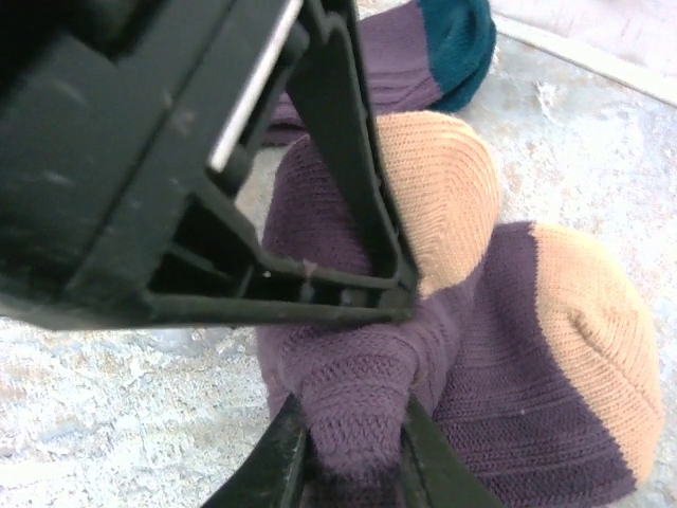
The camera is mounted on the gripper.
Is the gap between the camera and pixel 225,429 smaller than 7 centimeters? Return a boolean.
False

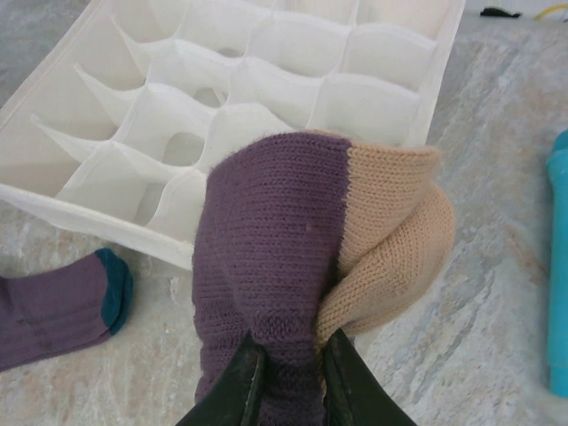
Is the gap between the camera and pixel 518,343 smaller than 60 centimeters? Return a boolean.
True

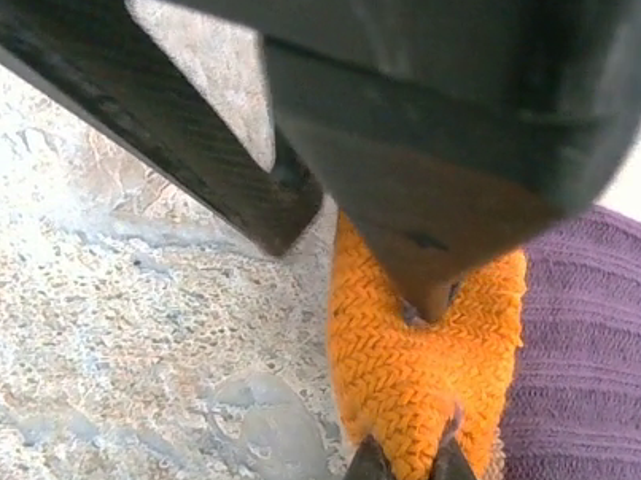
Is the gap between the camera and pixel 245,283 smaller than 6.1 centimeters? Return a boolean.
False

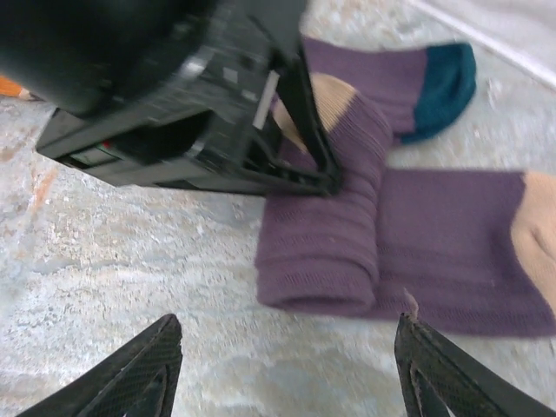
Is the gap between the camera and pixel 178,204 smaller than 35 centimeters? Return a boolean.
True

